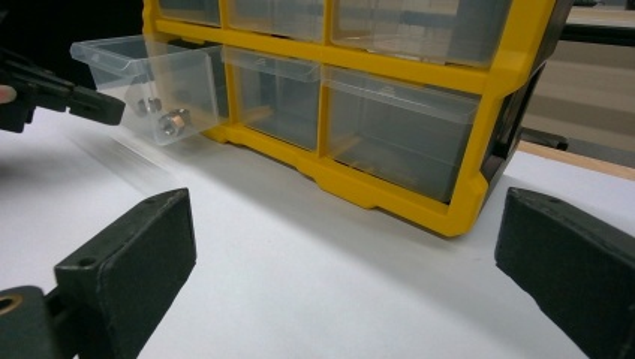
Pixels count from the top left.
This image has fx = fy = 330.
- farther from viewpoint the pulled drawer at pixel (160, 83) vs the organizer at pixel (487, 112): the pulled drawer
